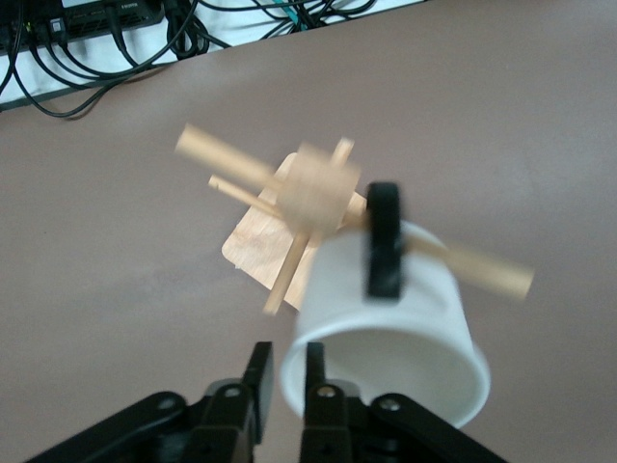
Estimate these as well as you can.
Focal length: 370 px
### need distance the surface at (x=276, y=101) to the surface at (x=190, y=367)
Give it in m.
0.350 meters

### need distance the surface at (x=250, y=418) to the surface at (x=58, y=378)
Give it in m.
0.462 meters

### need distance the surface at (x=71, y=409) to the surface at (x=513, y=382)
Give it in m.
0.546 meters

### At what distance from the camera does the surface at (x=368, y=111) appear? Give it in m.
0.481 meters

